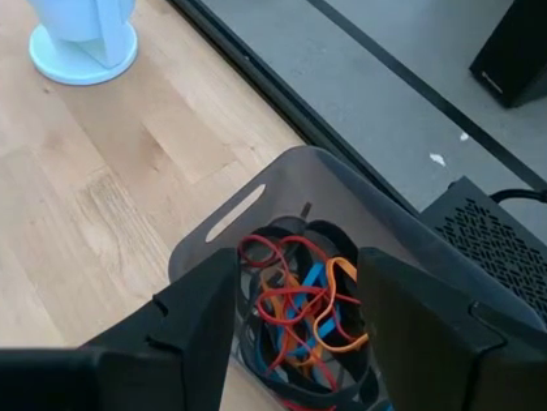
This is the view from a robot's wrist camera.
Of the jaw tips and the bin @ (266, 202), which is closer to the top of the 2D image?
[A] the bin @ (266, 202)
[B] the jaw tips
[A]

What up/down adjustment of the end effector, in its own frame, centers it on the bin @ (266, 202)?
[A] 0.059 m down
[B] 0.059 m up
[A]

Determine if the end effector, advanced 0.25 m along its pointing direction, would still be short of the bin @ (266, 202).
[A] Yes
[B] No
[B]

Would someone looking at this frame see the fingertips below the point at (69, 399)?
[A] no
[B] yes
[A]

